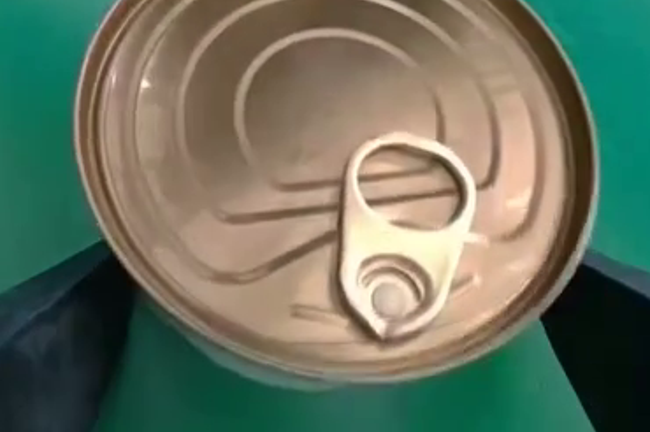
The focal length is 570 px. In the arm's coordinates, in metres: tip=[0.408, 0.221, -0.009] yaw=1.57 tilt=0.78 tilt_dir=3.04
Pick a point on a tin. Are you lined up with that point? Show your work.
Tin: at (339, 171)
Where the gripper would land if it went straight down: (348, 271)
Error right in the image: about -0.007 m
Error up in the image: about 0.009 m
Image right, in the arm's axes = (cos(yaw), sin(yaw)) = (cos(1.57), sin(1.57)) = (0.001, 1.000)
Image up, in the arm's axes = (-sin(yaw), cos(yaw)) = (-1.000, 0.001)
Move = error right * image right + error up * image up = -0.007 * (0.001, 1.000) + 0.009 * (-1.000, 0.001) = (-0.009, -0.007) m
Goal = tip + move = (0.408, 0.221) + (-0.009, -0.007) = (0.399, 0.214) m
Distance to move = sqrt((-0.009)^2 + (-0.007)^2) = 0.011 m
Lined up (within 0.02 m)? 0.011 < 0.02, so yes
